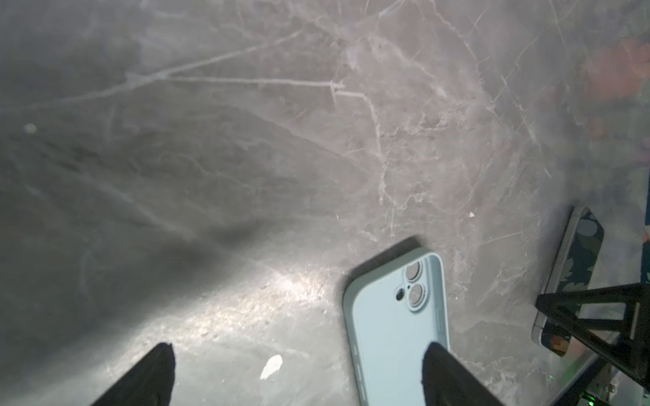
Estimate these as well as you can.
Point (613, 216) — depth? It's 40.8 centimetres away.
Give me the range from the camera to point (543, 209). Looks like 29.5 centimetres.
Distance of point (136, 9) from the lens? It's roughly 9.8 centimetres from the lens.
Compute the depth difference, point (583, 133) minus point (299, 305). Something like 17.7 centimetres.
